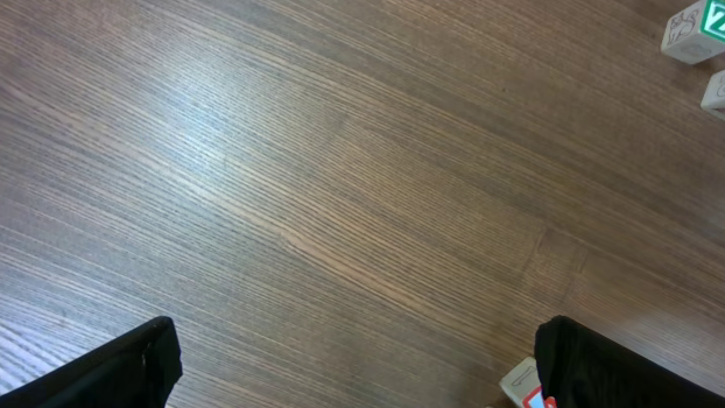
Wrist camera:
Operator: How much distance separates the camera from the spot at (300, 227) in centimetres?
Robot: 25.4 centimeters
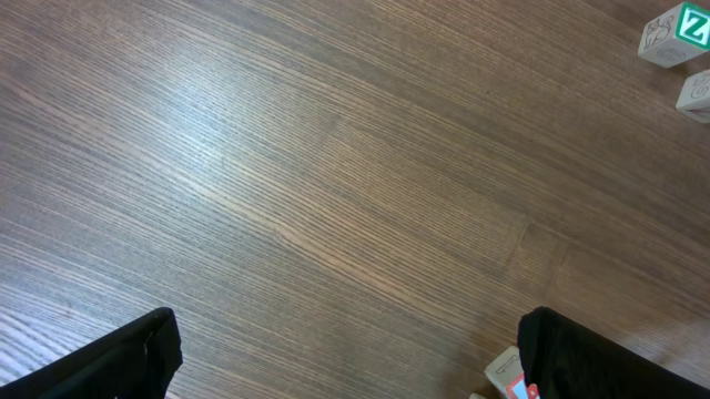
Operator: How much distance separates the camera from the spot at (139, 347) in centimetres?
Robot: 7.8 centimeters
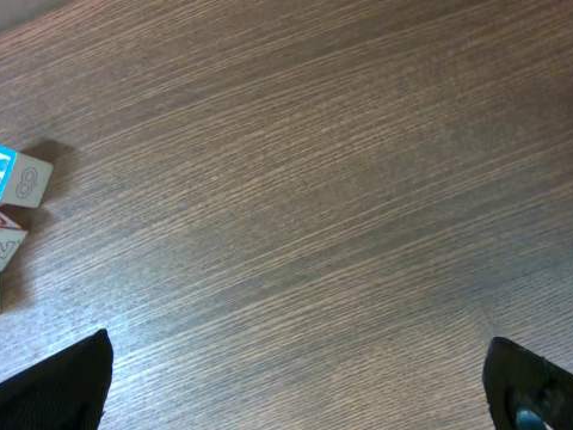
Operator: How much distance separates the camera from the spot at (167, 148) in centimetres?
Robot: 24.4 centimeters
